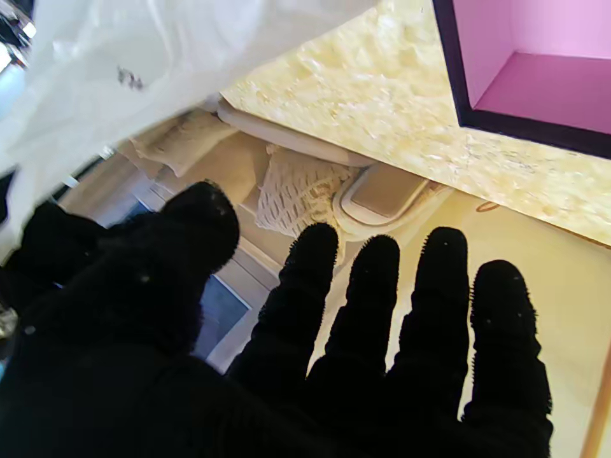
Find the distance between pixel column 382, row 213 and the camera. Use mm.
=> 518
Q: distance between pixel column 324, row 122 and pixel column 501, row 112? Use mm.
=> 384
Give the depth of pixel column 324, row 122 relative to the camera. Use mm.
=> 590
Could you estimate how far pixel column 370, row 44 is from the camera? Use mm.
=> 356
pixel column 297, row 58 vs pixel column 501, row 112, which is further away
=> pixel column 297, row 58
How far does the camera sit from pixel column 510, row 381? Use mm.
=> 100
